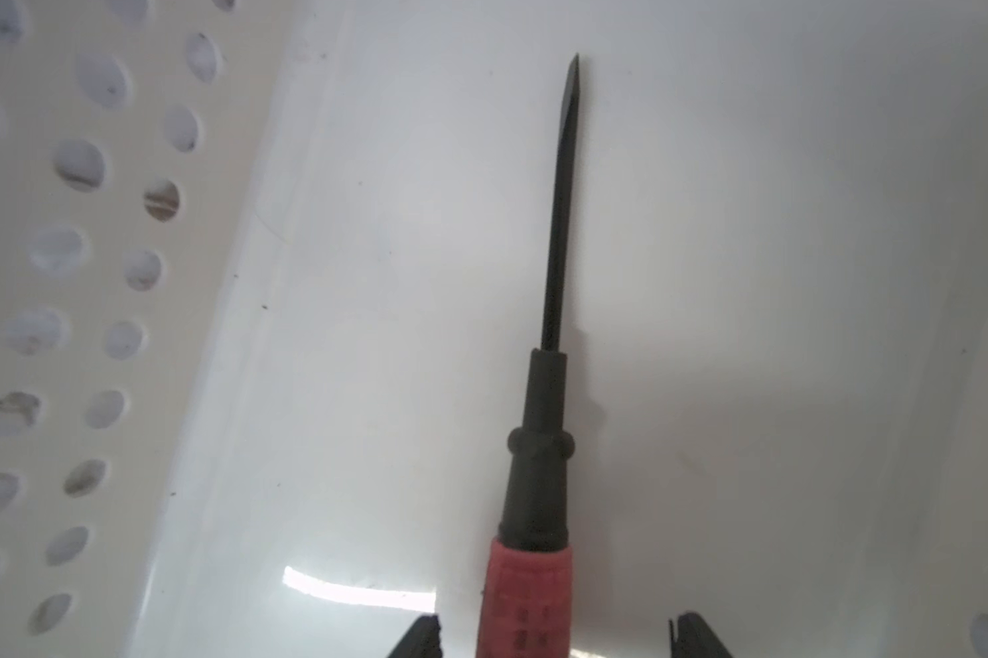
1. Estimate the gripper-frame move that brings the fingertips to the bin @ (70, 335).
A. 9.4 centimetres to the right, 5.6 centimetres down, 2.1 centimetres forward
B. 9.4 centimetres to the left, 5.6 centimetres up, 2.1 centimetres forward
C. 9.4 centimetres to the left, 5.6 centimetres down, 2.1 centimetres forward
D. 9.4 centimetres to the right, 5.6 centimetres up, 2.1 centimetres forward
B
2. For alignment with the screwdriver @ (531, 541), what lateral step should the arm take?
0.5 centimetres to the left
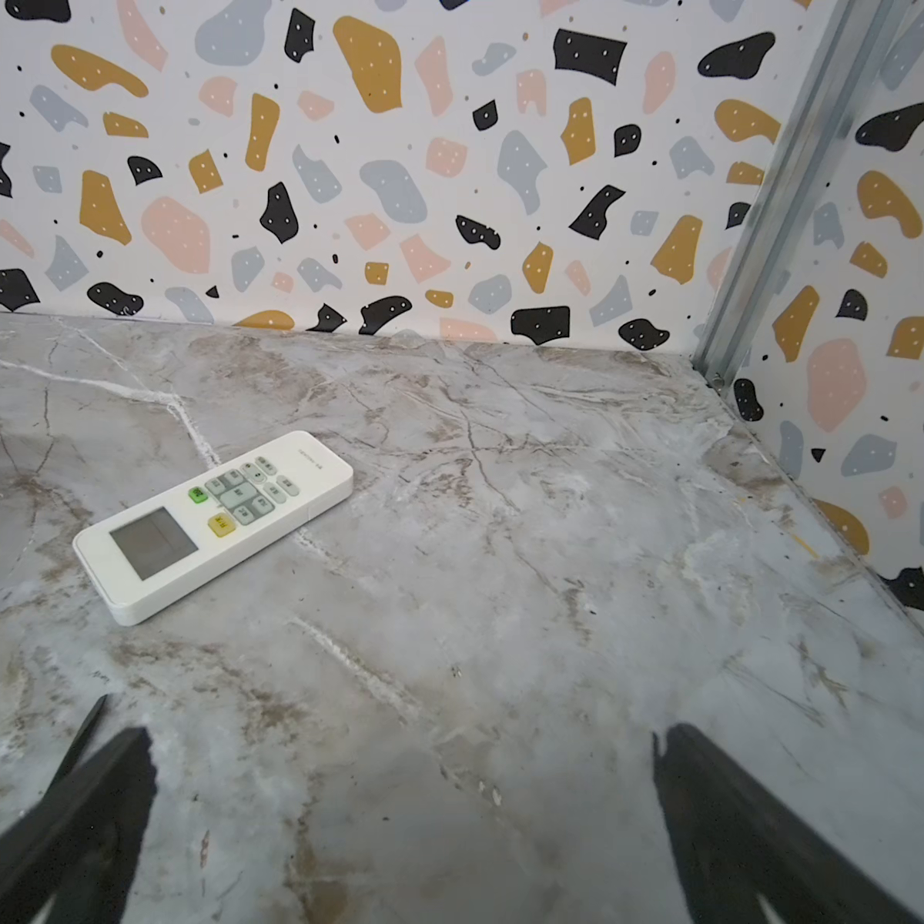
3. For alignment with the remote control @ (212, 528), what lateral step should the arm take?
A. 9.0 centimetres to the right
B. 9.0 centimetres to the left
B
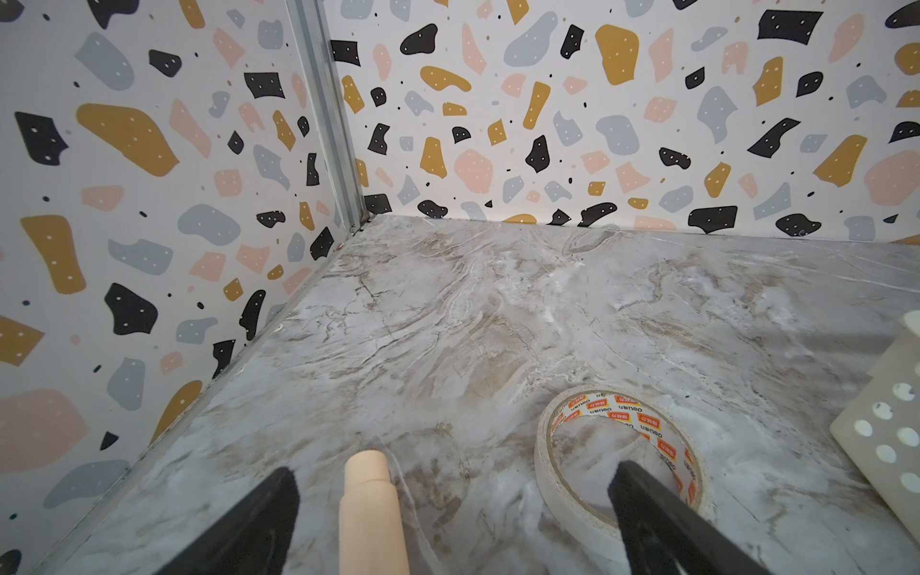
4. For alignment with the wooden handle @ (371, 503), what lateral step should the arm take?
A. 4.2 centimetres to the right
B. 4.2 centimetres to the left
B
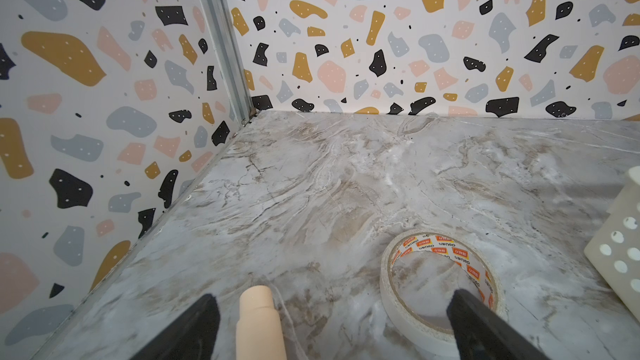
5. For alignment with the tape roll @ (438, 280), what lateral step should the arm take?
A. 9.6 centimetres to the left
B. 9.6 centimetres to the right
B
